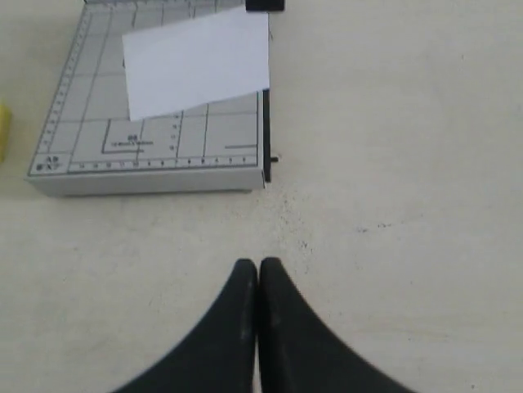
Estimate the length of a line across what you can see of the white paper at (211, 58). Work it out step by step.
Physical span ≈ 12.4 cm
Edges: (126, 79), (268, 45)
Span in the image = √((268 − 126)² + (79 − 45)²) = 146 px
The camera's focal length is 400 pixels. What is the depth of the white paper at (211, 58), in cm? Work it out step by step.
Distance from the camera = focal length × physical span ÷ span in the image = 400 × 12.4 ÷ 146 = 34.0 cm
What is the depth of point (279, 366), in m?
0.068
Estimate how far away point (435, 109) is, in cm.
34.3
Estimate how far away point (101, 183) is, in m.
0.305
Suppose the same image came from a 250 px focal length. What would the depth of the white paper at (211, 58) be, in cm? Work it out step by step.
Distance from the camera = focal length × physical span ÷ span in the image = 250 × 12.4 ÷ 146 = 21.2 cm
